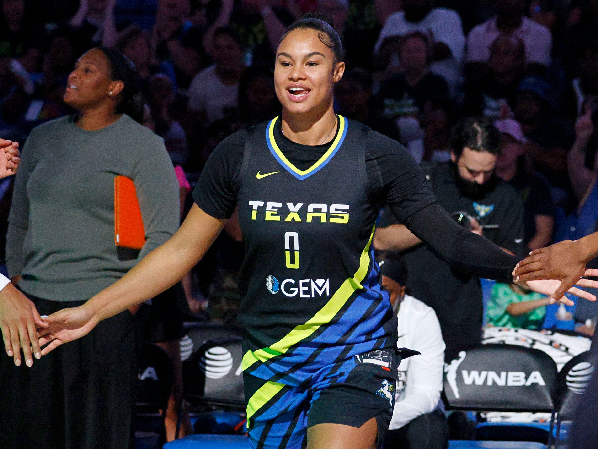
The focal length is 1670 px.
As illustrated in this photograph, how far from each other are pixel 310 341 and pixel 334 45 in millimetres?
1113

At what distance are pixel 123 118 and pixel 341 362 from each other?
2.86 m

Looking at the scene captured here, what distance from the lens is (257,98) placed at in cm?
1430

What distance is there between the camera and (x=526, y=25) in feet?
48.5

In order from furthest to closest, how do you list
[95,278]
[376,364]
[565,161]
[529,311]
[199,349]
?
[565,161]
[529,311]
[199,349]
[95,278]
[376,364]

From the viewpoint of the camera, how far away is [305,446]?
589 centimetres

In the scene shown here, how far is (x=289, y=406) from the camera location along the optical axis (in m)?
5.91

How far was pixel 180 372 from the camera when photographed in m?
10.3

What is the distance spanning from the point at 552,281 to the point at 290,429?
106 cm

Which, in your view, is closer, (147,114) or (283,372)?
(283,372)

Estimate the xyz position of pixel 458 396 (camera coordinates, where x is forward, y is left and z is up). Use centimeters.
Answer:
(897, -86, -92)

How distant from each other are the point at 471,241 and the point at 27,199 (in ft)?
10.5

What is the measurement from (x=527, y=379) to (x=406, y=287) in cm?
93

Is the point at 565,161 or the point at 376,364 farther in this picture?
the point at 565,161

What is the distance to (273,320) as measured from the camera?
5903 millimetres

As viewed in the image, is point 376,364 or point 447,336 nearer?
point 376,364

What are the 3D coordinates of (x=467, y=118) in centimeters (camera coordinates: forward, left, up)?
(1033, -104, 65)

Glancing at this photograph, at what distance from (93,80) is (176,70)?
8655mm

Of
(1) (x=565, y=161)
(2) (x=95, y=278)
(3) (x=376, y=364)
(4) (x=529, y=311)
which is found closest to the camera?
(3) (x=376, y=364)

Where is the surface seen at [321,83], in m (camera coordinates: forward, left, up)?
(6.01, -0.08, 0.51)

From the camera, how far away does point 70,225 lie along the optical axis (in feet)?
25.6

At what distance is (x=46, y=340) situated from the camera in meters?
6.37

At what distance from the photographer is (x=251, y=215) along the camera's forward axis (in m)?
5.91
